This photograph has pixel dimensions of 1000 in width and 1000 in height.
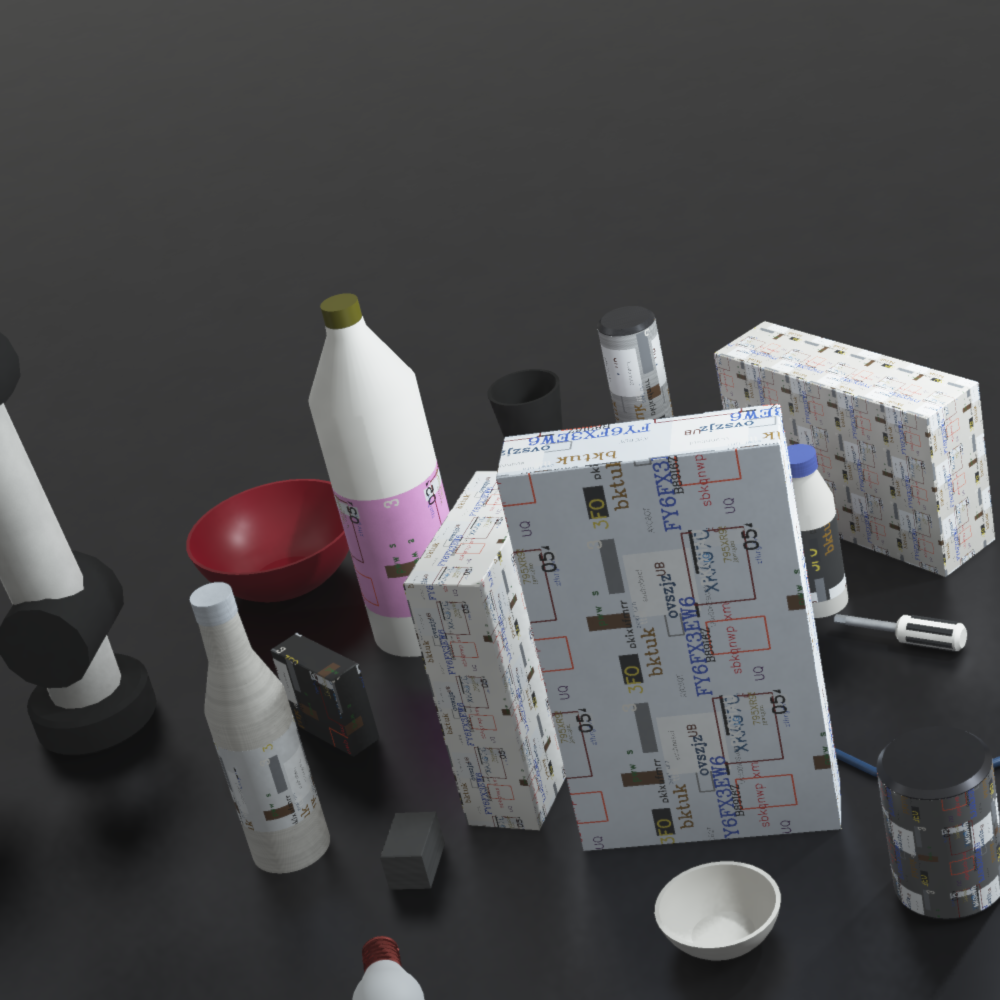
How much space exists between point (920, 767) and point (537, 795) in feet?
1.031

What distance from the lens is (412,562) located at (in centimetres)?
182.7

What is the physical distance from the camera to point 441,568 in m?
1.564

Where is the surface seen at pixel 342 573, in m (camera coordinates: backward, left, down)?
(-2.011, 0.141, 0.066)

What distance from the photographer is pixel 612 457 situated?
1.447 metres

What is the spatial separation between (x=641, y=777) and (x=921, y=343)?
0.746m

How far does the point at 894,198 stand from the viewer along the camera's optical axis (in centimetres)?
245.0

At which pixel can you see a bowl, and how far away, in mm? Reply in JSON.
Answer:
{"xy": [718, 909], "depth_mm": 1526}

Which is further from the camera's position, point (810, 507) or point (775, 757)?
point (810, 507)

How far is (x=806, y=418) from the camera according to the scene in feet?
6.076

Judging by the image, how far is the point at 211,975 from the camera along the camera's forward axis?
1.581 m

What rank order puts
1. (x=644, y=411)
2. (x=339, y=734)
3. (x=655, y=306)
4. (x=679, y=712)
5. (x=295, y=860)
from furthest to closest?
(x=655, y=306) > (x=644, y=411) > (x=339, y=734) > (x=295, y=860) > (x=679, y=712)

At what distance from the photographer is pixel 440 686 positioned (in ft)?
5.245

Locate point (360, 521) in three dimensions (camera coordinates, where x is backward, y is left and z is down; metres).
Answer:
(-1.813, 0.113, 0.017)

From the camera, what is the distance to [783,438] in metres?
1.459

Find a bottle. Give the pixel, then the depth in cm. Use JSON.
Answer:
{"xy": [818, 533], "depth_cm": 176.3}

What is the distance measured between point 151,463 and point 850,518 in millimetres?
760

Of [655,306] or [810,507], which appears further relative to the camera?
[655,306]

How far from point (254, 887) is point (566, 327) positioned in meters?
0.868
